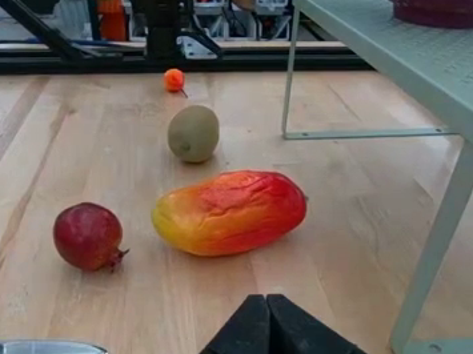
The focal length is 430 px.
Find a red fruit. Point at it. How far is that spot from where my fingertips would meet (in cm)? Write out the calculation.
Where the fingertips would meet: pixel (264, 309), depth ~ 10.9 cm
Red fruit: pixel (88, 228), depth ~ 30.1 cm
Forward = object depth - fingertip depth = 30.1 - 10.9 = 19.2 cm
Right of the fingertips ~ -10.5 cm
Down from the fingertips ~ -2.4 cm
Distance = sqrt(forward**2 + right**2 + down**2) = sqrt(19.2**2 + (-10.5)**2 + (-2.4)**2) = 22.0 cm
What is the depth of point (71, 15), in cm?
269.4
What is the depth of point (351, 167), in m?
0.460
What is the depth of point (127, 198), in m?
0.402
